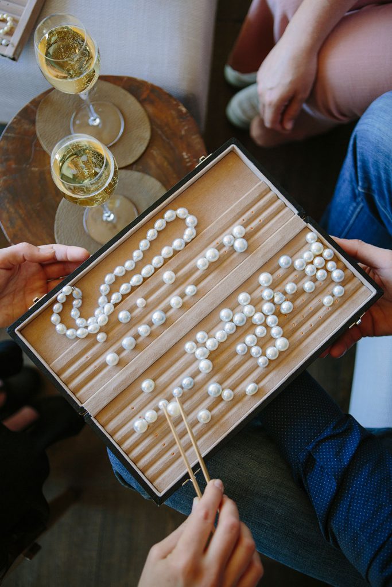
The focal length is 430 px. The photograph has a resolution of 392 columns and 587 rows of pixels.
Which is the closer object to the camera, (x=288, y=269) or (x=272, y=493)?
(x=288, y=269)

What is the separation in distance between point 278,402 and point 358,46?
73cm

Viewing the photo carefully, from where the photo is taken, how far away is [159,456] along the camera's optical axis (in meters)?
0.59

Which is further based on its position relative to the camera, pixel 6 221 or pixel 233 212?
pixel 6 221

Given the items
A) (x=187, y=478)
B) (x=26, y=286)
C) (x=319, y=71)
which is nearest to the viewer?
(x=187, y=478)

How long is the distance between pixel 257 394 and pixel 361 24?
79 cm

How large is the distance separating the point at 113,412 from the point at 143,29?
846 mm

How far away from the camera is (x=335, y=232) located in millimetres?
1001

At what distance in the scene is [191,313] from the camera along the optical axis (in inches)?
24.4

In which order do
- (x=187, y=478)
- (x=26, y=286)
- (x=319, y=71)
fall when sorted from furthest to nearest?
(x=319, y=71)
(x=26, y=286)
(x=187, y=478)

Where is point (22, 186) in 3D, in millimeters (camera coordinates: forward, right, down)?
(849, -342, -211)

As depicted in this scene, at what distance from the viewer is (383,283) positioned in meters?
0.74

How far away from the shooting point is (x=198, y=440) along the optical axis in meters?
0.59

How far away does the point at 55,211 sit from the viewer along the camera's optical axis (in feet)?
2.79

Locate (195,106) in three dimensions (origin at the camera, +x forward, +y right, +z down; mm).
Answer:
(1017, -1, -443)

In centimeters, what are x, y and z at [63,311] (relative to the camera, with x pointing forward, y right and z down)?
(63, -19, 3)

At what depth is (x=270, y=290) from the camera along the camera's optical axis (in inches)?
24.1

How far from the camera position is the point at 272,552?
81cm

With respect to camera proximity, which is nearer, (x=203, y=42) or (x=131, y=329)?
(x=131, y=329)

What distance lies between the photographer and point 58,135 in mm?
857

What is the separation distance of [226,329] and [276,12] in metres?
0.76

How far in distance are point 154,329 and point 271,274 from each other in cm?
19

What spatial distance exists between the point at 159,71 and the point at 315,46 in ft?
1.11
